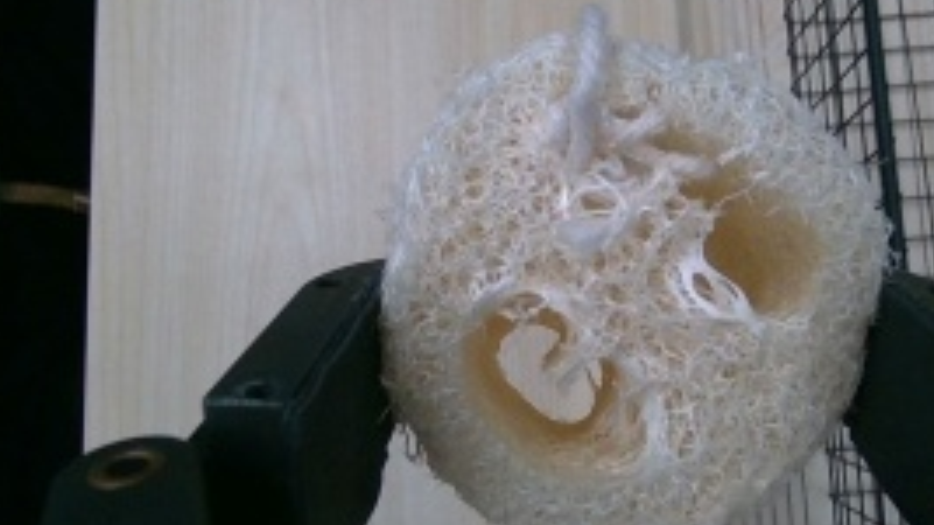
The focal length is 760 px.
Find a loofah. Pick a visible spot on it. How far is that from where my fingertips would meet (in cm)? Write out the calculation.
Where the fingertips would meet: at (608, 299), depth ≈ 11.2 cm
Loofah: at (638, 250), depth ≈ 8.3 cm
Ahead = object depth - fingertip depth = 8.3 - 11.2 = -2.9 cm
Right of the fingertips ≈ 0.1 cm
Down from the fingertips ≈ -0.7 cm
Total distance = sqrt(ahead^2 + right^2 + down^2) = sqrt((-2.9)^2 + 0.1^2 + (-0.7)^2) = 3.0 cm
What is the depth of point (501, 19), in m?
0.268
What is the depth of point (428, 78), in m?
0.266
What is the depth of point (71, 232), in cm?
36.9
